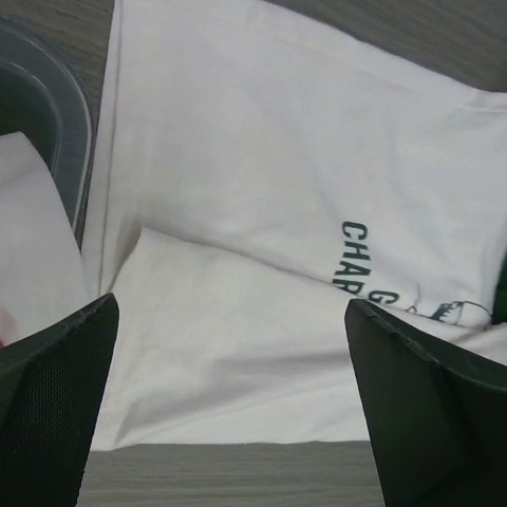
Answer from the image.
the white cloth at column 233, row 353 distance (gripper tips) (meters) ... 0.180
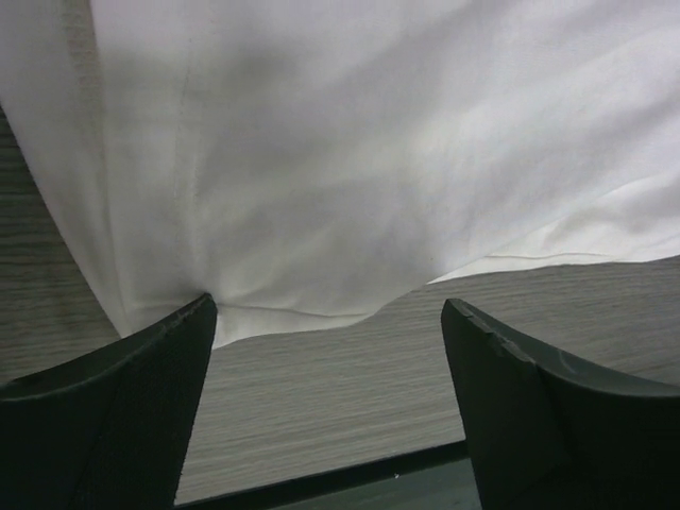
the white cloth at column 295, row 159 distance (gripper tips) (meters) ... 0.053
